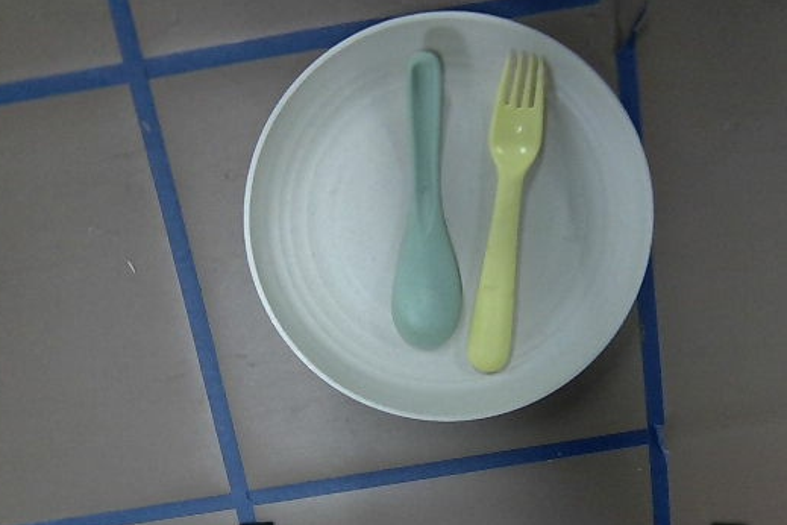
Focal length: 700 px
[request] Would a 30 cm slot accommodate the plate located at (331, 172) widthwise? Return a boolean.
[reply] True
